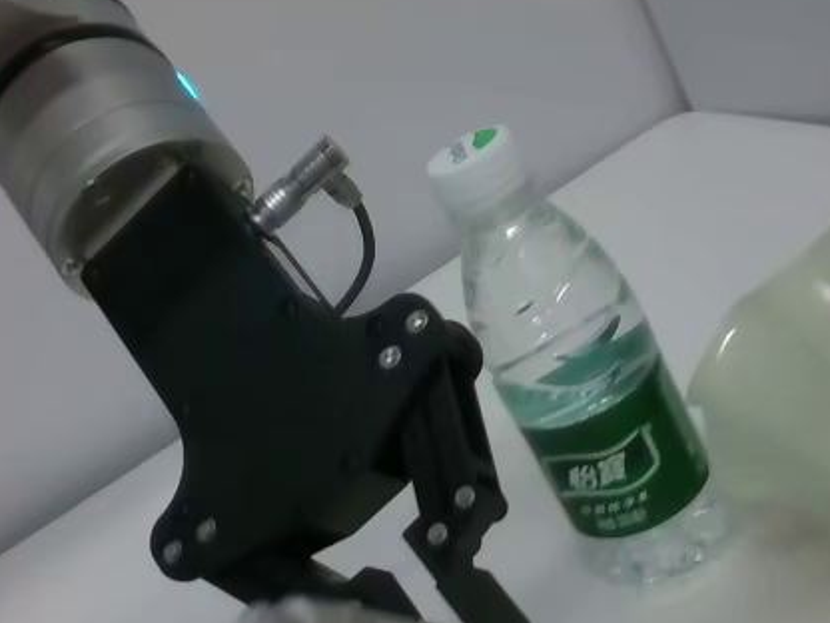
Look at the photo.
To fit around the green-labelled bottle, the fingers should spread 5.9 centimetres.
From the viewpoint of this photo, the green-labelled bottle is 41.4 centimetres away.
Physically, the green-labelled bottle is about 17.9 centimetres in length.
